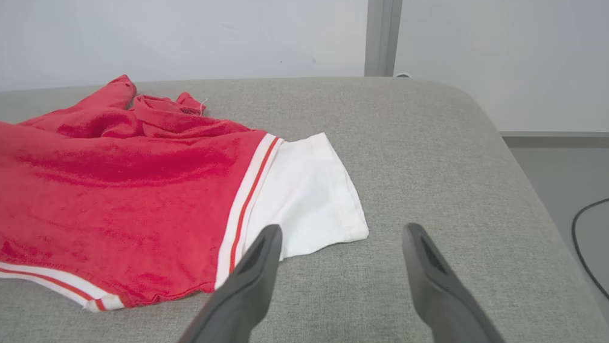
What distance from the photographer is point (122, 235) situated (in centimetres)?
26.1

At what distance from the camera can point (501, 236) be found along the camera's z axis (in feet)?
0.771

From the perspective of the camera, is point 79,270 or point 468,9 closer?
point 79,270

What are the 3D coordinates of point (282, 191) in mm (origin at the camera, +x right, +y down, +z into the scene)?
(-20, 19, 282)

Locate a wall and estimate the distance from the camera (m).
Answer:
(129, 17), 0.564 m

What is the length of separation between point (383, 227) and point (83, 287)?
0.776 feet

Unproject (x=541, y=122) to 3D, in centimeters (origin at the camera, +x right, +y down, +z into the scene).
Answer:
(63.6, -13.3, 73.2)

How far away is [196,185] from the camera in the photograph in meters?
0.298

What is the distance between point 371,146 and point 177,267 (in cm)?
22.3

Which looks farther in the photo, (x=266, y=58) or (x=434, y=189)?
(x=266, y=58)

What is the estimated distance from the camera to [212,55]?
23.92 inches

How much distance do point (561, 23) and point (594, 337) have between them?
2.185 feet

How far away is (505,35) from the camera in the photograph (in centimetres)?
59.1

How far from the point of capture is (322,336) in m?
0.207

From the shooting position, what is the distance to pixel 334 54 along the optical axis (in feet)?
1.939

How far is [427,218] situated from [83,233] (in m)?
0.297

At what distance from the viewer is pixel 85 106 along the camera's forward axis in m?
0.377

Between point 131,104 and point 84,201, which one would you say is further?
point 131,104
